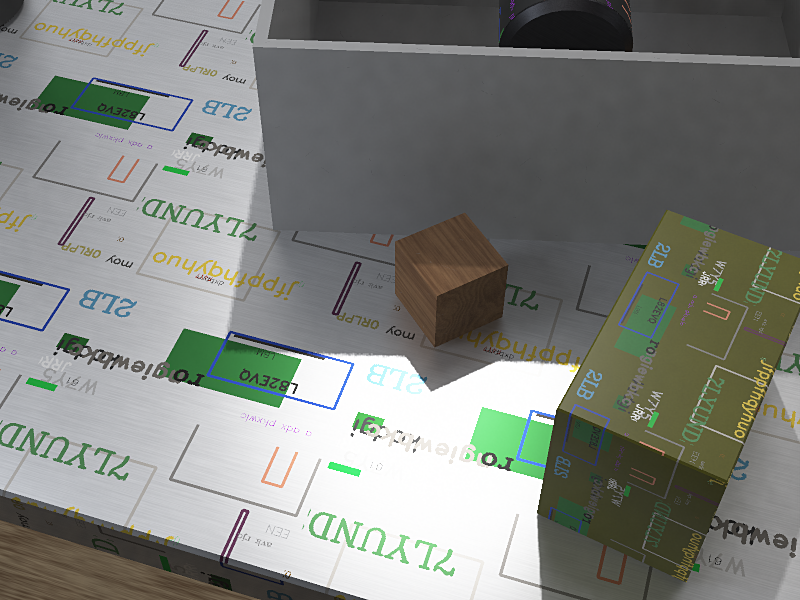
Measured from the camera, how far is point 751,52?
2.346ft

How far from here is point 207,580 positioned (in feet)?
1.72

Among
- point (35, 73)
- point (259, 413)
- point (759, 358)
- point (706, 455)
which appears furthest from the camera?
point (35, 73)

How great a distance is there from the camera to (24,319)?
0.58 meters

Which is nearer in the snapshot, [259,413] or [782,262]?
[782,262]

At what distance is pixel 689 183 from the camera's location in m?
0.58

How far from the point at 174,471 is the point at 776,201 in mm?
320

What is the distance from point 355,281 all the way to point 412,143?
0.255 ft

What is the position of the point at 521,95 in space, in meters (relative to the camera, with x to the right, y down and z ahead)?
(0.056, -0.094, 0.546)

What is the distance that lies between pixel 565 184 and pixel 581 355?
8.6 cm

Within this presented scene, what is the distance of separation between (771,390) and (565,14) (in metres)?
0.20

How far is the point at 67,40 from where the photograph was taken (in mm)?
724

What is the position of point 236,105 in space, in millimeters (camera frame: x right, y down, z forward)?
(-95, -113, 687)

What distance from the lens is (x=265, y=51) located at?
53.3 centimetres

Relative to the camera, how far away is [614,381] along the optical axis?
46.3 cm

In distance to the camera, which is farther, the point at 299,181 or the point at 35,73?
the point at 35,73

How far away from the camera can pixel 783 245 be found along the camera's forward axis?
614 millimetres
